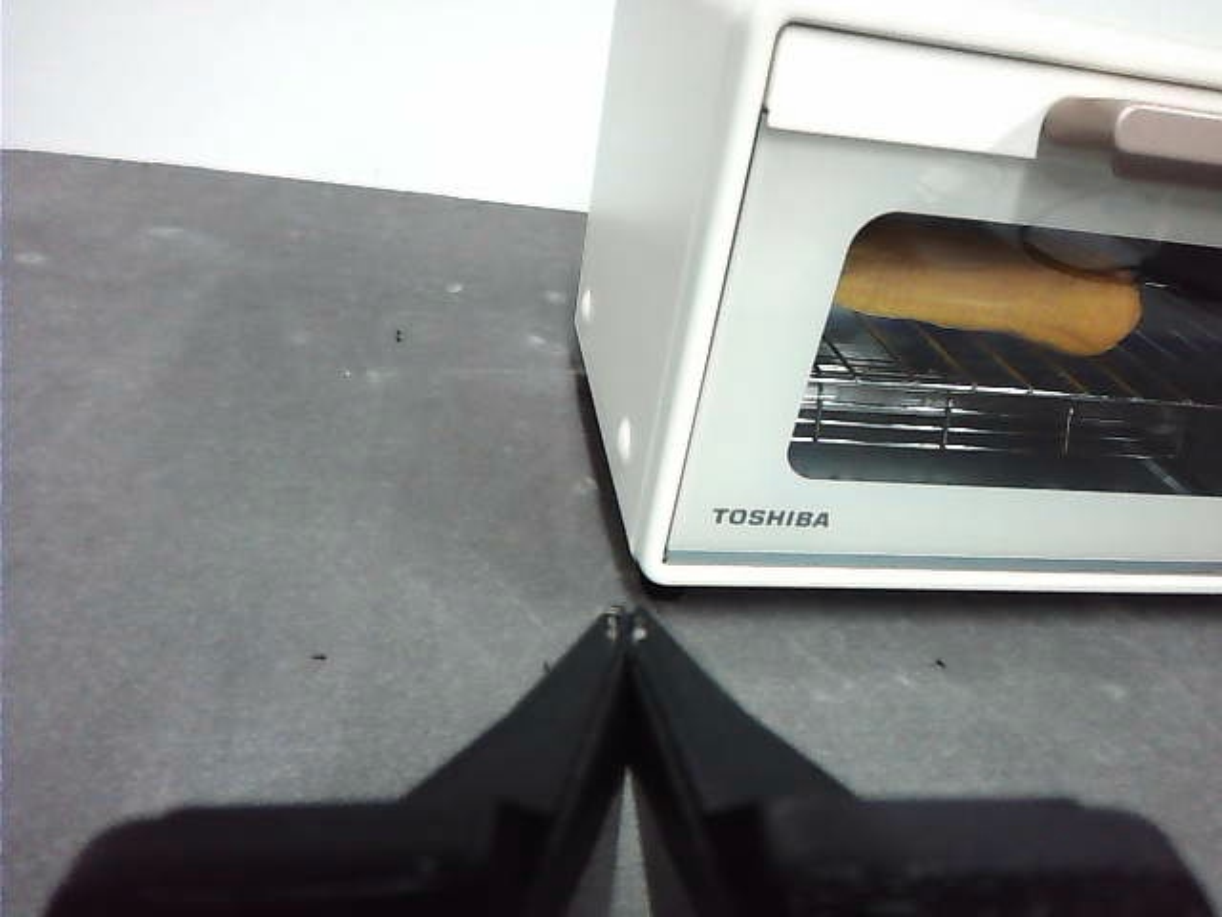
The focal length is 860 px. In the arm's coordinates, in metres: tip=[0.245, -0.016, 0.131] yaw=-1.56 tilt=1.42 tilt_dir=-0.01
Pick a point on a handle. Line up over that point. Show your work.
Handle: at (1152, 142)
Where the gripper would land: below the picture
Error right in the picture ≈ 0.114 m
Error up in the picture ≈ 0.121 m
Picture right, in the arm's axes = (cos(yaw), sin(yaw)) = (cos(-1.56), sin(-1.56)) = (0.011, -1.000)
Picture up, in the arm's axes = (-sin(yaw), cos(yaw)) = (1.000, 0.011)
Move = error right × picture right + error up × picture up = 0.114 × (0.011, -1.000) + 0.121 × (1.000, 0.011) = (0.122, -0.113) m
New position = tip + move = (0.245, -0.016) + (0.122, -0.113) = (0.367, -0.129) m
Length of the move = √(0.122² + (-0.113)²) = 0.166 m
Lined up to begin with (within 0.02 m)? 0.166 ≥ 0.02, so no
